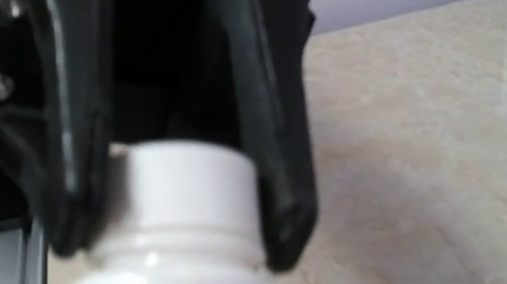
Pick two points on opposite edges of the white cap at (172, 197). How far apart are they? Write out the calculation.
Real size ≈ 2.2 cm
Edges: (108, 196), (258, 200)
Apparent size = √((258 - 108)² + (200 - 196)²) = 150 px
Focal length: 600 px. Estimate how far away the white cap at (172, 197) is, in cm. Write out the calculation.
Distance = focal length · real size / apparent size = 600 · 2.2 / 150 = 8.8 cm
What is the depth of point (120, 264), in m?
0.08
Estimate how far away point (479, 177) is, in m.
0.46
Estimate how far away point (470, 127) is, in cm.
52.7
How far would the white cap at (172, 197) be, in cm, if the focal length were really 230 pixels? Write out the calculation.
Distance = focal length · real size / apparent size = 230 · 2.2 / 150 = 3.4 cm
